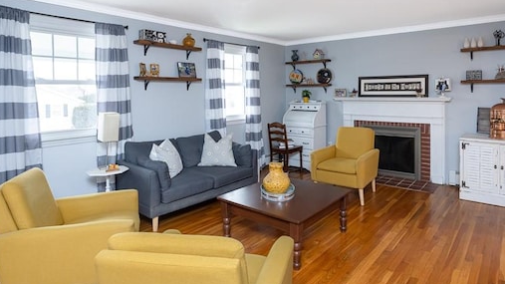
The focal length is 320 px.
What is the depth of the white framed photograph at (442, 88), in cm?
485.9
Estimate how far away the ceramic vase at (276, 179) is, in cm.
305.3
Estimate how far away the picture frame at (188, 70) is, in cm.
467.2
